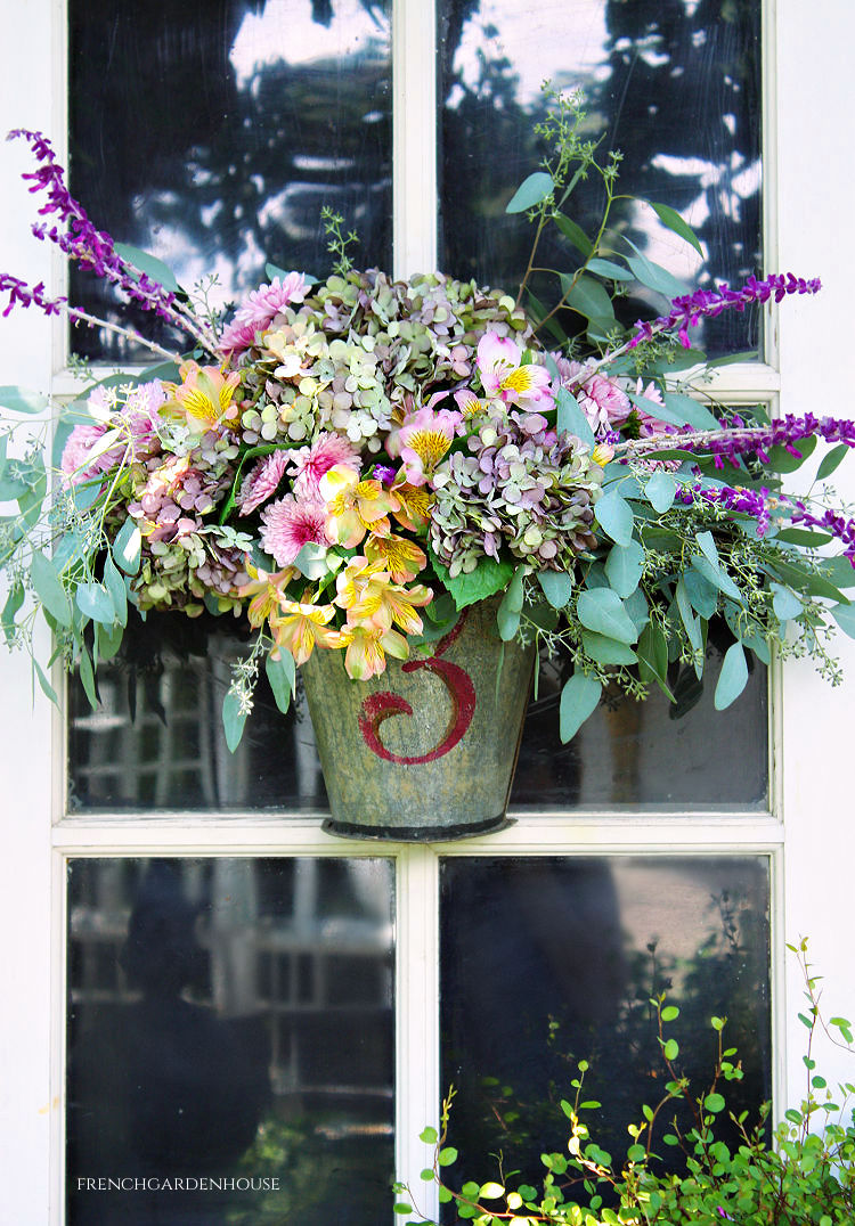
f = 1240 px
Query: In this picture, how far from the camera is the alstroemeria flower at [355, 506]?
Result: 91.4 cm
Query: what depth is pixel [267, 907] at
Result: 119.3 cm
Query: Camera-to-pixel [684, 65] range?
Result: 120.7 cm
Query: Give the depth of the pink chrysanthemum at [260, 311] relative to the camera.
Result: 98.8 cm
